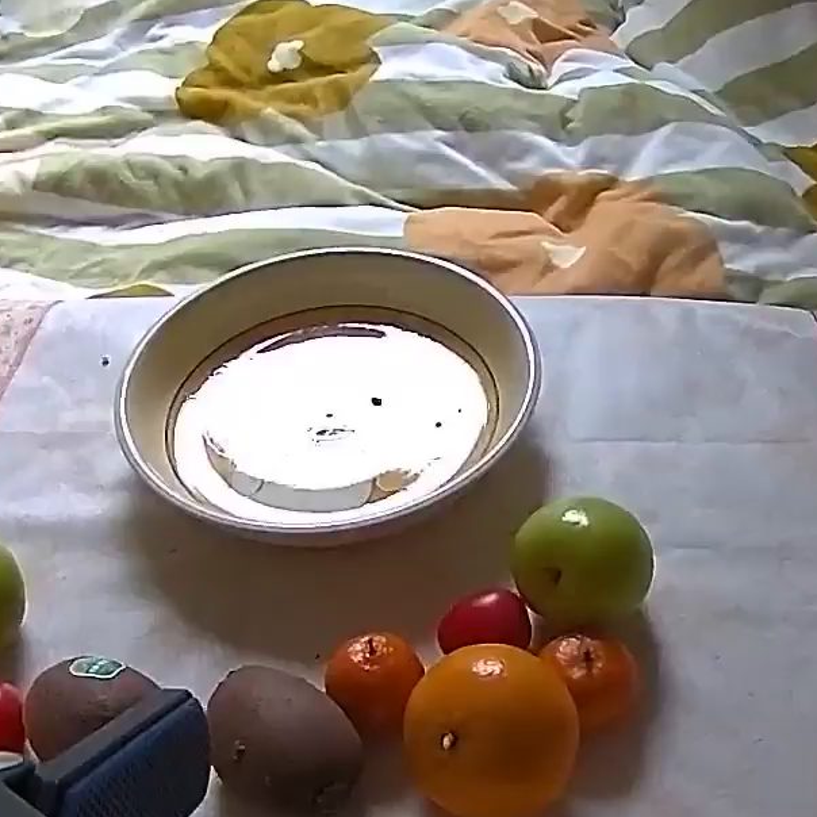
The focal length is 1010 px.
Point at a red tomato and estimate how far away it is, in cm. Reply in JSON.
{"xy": [491, 614], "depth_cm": 38.4}
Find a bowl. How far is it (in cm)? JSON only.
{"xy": [318, 395], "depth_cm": 49.3}
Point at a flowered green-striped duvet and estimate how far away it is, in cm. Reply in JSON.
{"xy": [694, 126], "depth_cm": 98.7}
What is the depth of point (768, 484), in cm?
46.4
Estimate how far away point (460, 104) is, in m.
0.992
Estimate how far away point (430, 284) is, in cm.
52.6
